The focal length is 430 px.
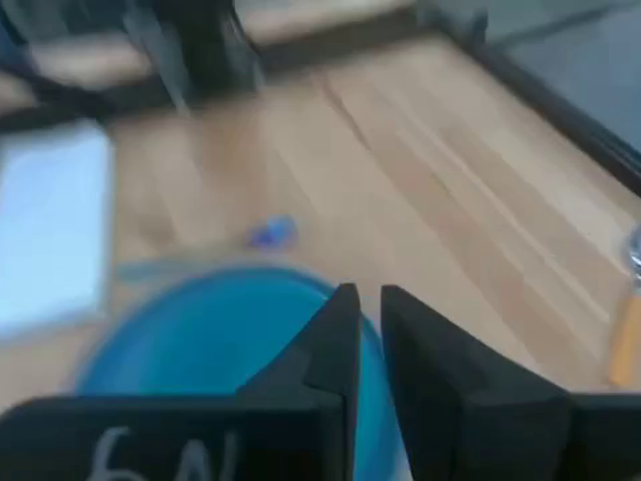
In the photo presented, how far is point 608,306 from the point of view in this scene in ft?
1.33

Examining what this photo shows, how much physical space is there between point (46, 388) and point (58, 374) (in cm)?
1.3

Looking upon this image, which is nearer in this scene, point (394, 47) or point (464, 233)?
point (464, 233)

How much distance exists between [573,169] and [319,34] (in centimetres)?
41.1

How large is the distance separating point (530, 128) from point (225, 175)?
39.5 cm

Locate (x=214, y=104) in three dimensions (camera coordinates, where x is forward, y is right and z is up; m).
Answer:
(0.584, -0.141, 0.180)

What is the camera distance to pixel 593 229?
0.46 meters

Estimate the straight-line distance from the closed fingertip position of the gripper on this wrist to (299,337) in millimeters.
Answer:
36

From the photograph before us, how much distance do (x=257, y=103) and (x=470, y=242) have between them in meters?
0.33

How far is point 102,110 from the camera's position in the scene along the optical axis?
542mm

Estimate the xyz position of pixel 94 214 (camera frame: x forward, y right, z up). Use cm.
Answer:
(45.4, -23.3, 2.7)

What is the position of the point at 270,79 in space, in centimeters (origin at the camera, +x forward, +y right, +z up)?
(61.3, -7.0, 22.6)

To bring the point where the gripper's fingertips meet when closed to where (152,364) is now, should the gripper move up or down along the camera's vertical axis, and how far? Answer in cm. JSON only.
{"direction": "down", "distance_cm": 6.5}

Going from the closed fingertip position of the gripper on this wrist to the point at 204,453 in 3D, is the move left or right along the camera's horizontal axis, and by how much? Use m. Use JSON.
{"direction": "left", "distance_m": 0.024}

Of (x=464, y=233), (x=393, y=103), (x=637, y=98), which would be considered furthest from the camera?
(x=637, y=98)

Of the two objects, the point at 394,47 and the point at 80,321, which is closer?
the point at 80,321

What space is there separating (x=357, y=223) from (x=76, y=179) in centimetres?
31.0

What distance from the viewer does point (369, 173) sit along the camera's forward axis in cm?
50.8

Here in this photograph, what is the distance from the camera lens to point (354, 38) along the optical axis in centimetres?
65.9

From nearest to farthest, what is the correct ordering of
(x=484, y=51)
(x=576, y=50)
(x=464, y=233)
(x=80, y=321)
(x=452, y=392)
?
1. (x=452, y=392)
2. (x=80, y=321)
3. (x=464, y=233)
4. (x=484, y=51)
5. (x=576, y=50)

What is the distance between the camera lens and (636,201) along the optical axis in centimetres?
48.4

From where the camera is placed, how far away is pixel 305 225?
0.46 metres

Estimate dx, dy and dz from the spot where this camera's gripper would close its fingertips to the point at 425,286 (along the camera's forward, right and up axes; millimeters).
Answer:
(308, 87, -26)

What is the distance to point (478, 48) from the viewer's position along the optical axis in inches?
25.57

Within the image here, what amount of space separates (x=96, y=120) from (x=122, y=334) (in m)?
0.32

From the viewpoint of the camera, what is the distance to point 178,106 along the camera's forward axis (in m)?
0.57

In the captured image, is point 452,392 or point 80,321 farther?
point 80,321
